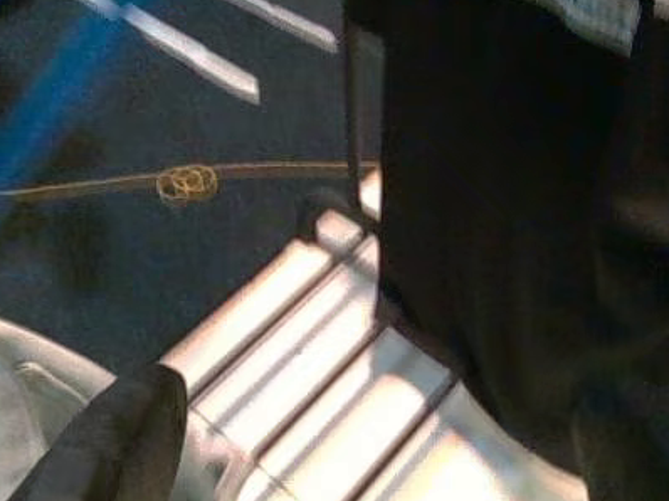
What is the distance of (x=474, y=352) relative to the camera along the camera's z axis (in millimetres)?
716

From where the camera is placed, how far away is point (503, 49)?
0.500 m

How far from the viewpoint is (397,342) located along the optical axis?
0.923 metres

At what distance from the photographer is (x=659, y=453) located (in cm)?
8.0

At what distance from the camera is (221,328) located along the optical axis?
0.930 m

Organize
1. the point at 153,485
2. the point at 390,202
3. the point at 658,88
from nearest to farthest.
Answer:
the point at 153,485 < the point at 658,88 < the point at 390,202

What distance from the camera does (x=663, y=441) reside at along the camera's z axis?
0.081 meters

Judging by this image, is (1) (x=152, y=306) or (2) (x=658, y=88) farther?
(1) (x=152, y=306)

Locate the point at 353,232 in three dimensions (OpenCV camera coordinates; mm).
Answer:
(27, -24, 979)

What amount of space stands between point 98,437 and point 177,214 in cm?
98.9

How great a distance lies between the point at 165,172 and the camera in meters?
1.088

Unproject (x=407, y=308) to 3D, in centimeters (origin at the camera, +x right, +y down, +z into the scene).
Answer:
(8.3, 6.8, 77.4)

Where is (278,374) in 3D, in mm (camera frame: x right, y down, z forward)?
(-76, 167, 901)

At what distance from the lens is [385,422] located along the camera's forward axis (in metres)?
0.869

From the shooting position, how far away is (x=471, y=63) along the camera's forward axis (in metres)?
0.528

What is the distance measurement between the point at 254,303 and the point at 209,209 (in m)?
0.181

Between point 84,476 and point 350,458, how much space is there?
2.658 ft

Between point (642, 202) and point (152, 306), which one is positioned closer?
point (642, 202)

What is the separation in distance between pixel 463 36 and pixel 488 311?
0.846 ft

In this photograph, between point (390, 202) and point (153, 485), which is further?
point (390, 202)

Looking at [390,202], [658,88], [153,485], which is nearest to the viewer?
[153,485]

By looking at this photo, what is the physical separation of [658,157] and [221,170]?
0.767 m
